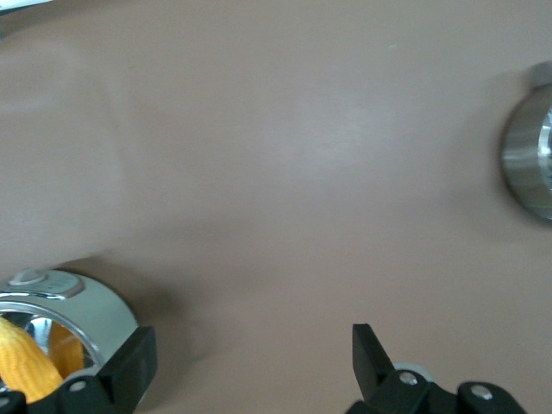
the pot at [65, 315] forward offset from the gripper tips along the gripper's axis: 23 cm.
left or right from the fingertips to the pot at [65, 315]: Left.
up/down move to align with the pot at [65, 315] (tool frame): 10 cm down.
